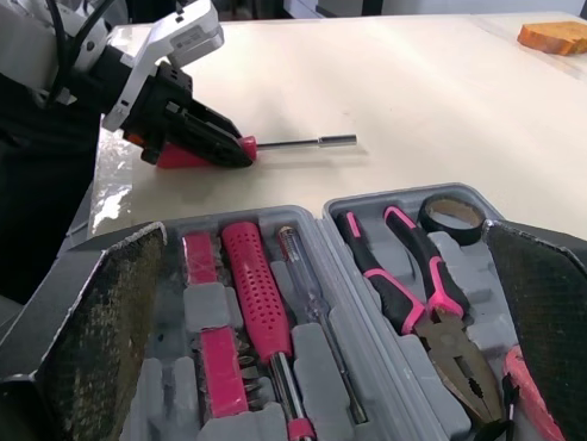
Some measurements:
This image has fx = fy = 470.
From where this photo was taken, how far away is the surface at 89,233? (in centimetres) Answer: 32.0
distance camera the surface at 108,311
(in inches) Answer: 2.8
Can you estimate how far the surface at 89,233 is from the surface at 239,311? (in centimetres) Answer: 13.8
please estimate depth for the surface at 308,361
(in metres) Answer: 0.229
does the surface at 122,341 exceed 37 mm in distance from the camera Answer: yes
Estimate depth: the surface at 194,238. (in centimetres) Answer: 29.3
